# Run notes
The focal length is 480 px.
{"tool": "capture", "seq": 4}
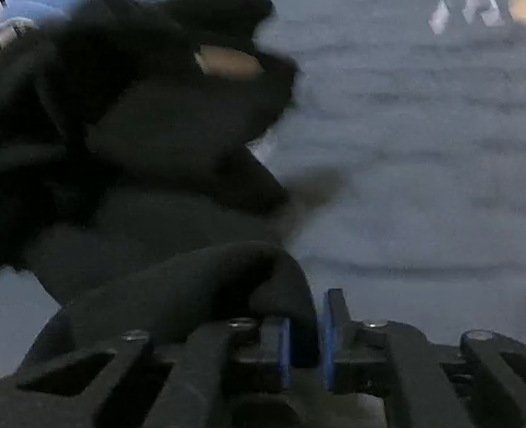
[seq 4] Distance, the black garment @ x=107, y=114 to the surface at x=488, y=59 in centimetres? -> ~32.3 cm.
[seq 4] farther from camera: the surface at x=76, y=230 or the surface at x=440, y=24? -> The surface at x=440, y=24.
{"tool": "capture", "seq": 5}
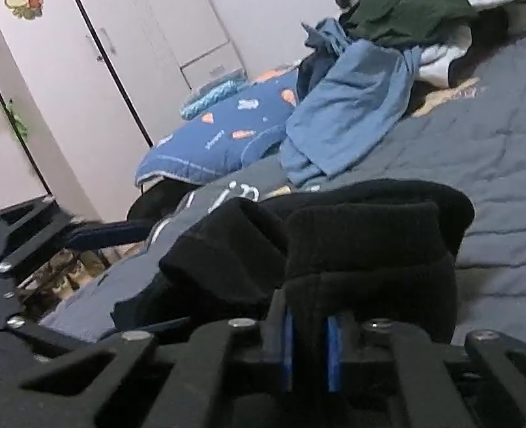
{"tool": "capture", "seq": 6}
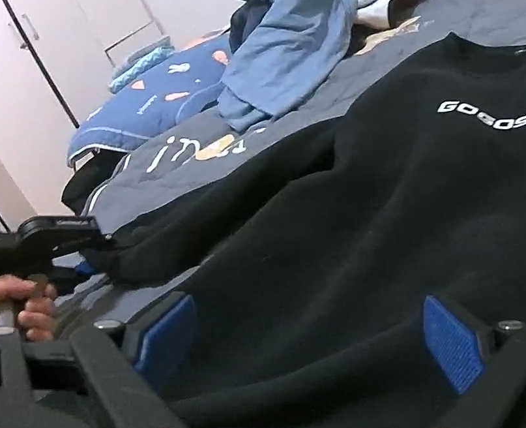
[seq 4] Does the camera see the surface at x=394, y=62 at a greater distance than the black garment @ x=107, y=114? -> Yes.
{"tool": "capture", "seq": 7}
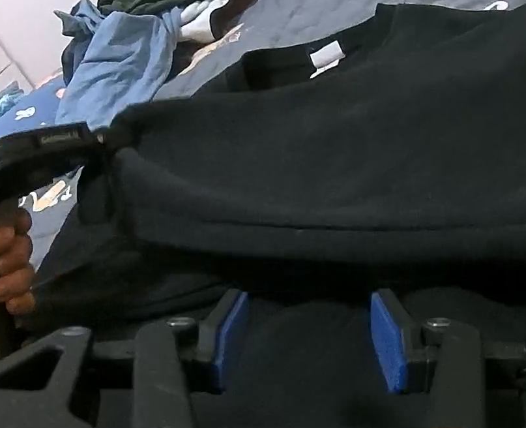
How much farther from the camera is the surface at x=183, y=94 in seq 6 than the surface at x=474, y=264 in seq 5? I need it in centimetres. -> 62.8 cm.
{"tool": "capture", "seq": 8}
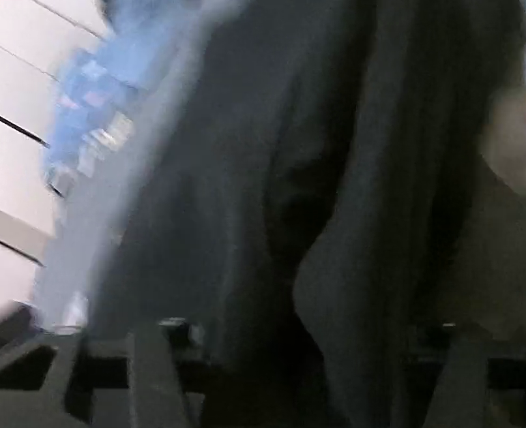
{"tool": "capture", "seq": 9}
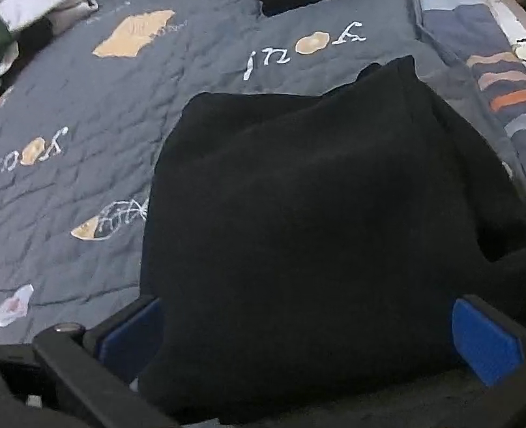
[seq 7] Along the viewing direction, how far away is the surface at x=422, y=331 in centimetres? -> ~9.5 cm.
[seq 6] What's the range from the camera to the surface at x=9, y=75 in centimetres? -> ~179.1 cm.
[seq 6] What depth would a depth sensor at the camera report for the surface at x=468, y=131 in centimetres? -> ~34.6 cm.
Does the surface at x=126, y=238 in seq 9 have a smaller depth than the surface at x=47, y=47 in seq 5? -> Yes.
